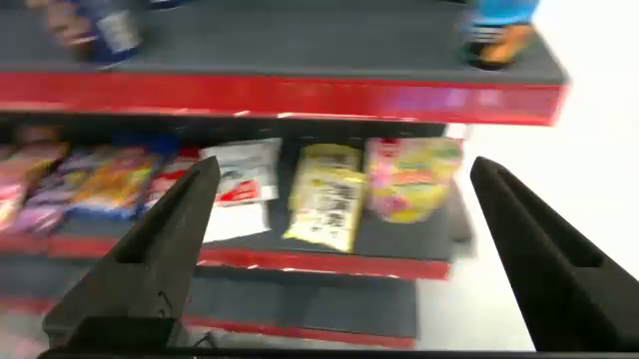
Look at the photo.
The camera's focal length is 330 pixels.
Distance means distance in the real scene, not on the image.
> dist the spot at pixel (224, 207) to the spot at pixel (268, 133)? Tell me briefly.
approx 23 cm
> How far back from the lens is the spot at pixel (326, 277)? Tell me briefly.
Looks like 104 cm.
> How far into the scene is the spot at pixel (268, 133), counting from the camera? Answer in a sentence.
It's about 82 cm away.
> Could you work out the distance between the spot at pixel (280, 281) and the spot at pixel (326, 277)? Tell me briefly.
15 cm or so.
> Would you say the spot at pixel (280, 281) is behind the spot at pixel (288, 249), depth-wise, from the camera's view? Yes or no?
Yes
